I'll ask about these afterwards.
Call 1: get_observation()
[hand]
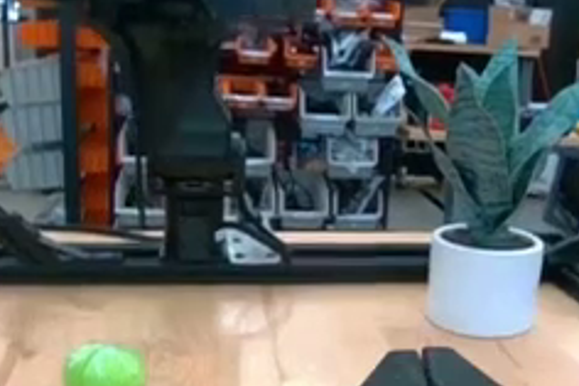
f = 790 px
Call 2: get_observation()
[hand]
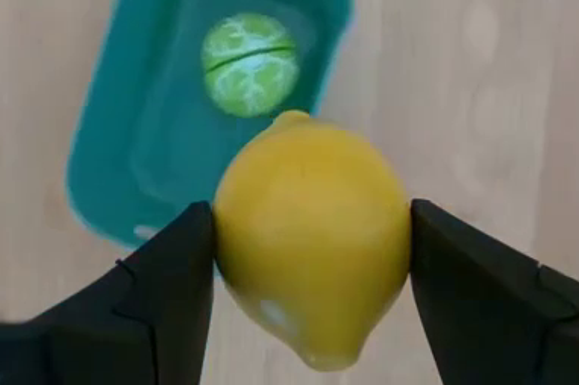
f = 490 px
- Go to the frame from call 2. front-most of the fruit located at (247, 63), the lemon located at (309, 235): The lemon.
